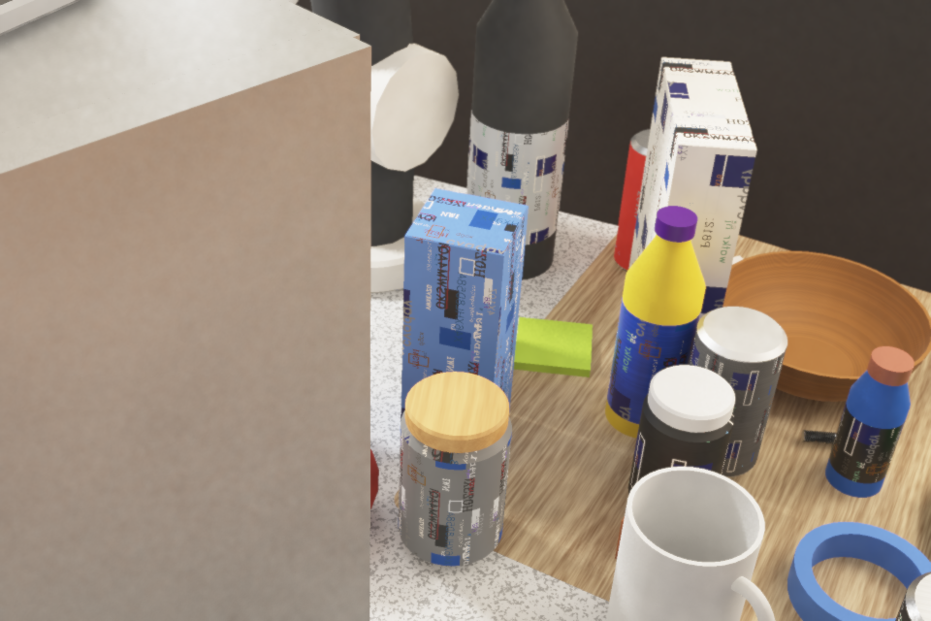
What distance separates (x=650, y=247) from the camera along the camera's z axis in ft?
2.88

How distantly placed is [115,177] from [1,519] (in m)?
0.10

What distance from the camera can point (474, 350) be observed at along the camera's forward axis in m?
0.85

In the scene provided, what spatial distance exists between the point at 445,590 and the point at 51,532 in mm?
510

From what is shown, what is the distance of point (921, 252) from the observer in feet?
4.70

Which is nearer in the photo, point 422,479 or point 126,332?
point 126,332

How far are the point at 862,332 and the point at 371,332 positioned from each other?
437 millimetres

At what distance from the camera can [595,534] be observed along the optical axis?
864 millimetres

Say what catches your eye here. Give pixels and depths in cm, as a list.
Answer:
- bottle (656, 315): 88.0 cm
- tile (553, 346): 103.0 cm

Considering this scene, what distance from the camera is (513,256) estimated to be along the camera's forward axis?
833mm

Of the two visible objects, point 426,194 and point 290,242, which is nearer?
point 290,242

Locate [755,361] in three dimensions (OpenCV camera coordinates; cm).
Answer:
(20.7, 3.6, 84.6)

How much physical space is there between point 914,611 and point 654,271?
0.31 m

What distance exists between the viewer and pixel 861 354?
3.426ft

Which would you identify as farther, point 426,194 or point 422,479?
point 426,194

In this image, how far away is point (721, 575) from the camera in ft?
2.29

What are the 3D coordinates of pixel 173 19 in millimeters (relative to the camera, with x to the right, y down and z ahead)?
(-86, -85, 347)

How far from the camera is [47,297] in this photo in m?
0.29
